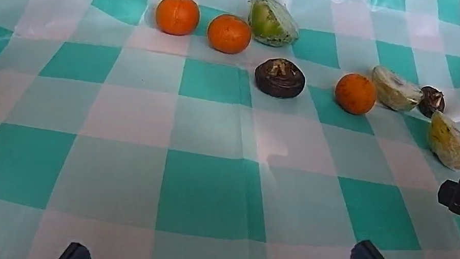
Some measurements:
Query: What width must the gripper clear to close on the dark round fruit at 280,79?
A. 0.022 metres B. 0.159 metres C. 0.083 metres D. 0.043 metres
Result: D
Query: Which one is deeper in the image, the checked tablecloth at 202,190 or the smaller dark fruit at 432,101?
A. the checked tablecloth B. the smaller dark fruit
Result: B
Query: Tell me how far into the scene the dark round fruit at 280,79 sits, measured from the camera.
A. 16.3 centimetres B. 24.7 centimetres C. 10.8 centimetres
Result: B
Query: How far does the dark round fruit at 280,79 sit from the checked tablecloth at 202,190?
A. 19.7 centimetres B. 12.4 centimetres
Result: B
